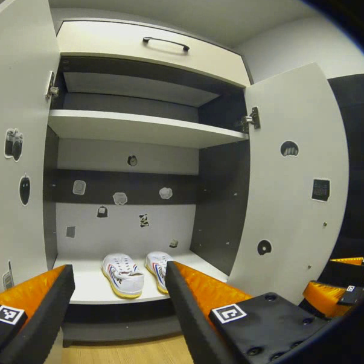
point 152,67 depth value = 15.5 inches
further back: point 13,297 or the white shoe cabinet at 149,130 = the white shoe cabinet at 149,130
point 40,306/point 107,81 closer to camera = point 40,306
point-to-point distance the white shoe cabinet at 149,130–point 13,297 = 18.4 inches
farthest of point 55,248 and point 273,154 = point 55,248
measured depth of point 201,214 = 27.8 inches
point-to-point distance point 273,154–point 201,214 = 15.1 inches
